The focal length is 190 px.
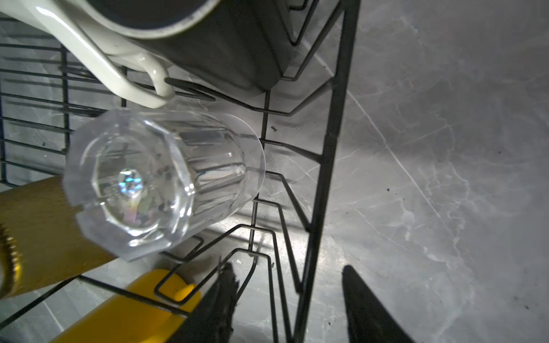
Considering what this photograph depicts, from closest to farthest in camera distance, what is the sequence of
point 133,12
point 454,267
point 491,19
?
point 133,12 < point 491,19 < point 454,267

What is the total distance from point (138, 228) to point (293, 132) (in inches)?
5.25

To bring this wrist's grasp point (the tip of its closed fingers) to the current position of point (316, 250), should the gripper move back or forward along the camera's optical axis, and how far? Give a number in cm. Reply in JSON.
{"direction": "back", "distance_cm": 2.0}

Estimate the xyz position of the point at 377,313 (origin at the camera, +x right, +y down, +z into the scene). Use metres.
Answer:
(0.033, 0.051, 0.071)

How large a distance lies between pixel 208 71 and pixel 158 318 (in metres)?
0.19

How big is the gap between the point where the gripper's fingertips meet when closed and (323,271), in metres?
0.12

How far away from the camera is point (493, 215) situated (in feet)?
0.53

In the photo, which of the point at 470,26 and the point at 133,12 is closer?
the point at 133,12

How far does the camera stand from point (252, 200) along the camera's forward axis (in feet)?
0.65

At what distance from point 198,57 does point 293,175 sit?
0.12m

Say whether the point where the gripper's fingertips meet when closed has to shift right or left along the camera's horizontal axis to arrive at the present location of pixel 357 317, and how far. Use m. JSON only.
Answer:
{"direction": "right", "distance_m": 0.031}

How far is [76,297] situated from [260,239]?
0.29m

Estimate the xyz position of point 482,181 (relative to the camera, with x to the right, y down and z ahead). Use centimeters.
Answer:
(16.2, 1.3, 16.0)

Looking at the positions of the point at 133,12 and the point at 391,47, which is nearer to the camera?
the point at 133,12

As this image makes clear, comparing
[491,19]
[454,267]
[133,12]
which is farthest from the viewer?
[454,267]

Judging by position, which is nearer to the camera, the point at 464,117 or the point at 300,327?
the point at 300,327

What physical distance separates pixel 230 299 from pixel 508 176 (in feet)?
0.72

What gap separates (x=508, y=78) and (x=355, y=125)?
0.12 metres

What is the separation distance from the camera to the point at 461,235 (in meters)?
0.17

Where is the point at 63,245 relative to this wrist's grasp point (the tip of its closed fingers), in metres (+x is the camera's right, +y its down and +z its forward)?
(-0.127, -0.007, 0.016)

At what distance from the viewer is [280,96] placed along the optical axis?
182mm

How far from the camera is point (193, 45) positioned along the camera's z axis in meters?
0.08

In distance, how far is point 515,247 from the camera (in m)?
0.16

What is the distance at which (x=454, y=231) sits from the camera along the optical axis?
0.551 feet

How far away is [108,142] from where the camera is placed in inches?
3.44

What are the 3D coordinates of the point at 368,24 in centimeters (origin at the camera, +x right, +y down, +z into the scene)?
(6.8, -11.2, 16.2)

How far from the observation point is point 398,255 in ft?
0.59
